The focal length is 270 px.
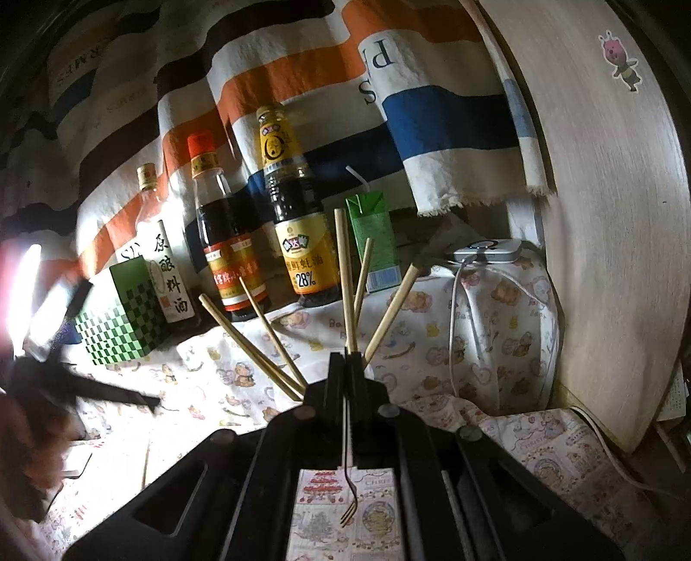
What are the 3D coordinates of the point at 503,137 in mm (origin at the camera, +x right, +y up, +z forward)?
(169, 163, 206)

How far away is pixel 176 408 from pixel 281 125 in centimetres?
42.7

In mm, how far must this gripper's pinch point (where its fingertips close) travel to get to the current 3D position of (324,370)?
174

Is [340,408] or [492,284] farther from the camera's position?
[492,284]

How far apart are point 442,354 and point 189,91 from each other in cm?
50.6

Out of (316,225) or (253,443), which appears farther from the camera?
(316,225)

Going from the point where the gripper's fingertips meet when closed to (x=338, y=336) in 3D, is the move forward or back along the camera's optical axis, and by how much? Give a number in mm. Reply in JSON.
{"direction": "forward", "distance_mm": 152}

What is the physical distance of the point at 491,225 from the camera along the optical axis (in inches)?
13.48

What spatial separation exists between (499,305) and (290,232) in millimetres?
246

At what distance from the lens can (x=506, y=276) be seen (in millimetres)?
254

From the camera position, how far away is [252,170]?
28.4 cm

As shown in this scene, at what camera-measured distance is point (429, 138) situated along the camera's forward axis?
0.628ft

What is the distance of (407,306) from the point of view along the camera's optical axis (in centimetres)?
27.2

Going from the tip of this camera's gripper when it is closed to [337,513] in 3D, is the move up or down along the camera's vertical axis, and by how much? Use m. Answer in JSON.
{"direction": "down", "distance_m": 0.162}

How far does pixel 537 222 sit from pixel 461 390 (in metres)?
0.231

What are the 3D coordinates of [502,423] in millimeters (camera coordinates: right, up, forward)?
(162, -135, 210)

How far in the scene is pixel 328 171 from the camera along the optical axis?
0.304 m

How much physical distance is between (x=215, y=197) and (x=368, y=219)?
0.190 m

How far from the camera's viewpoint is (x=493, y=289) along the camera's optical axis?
259mm

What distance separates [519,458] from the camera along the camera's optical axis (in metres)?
0.174

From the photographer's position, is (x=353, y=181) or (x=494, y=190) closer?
(x=494, y=190)

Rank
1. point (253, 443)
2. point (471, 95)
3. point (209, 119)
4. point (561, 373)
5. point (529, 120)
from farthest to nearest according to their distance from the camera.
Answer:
point (209, 119) > point (561, 373) > point (471, 95) > point (529, 120) > point (253, 443)

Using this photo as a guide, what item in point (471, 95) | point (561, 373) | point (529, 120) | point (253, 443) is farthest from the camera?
point (561, 373)

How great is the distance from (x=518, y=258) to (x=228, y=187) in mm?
364

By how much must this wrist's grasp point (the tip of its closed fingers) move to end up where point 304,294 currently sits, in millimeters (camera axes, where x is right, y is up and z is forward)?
(-46, 32, 168)

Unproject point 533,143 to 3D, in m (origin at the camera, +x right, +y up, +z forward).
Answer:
(0.185, 0.144, 0.178)

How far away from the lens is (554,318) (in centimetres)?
23.3
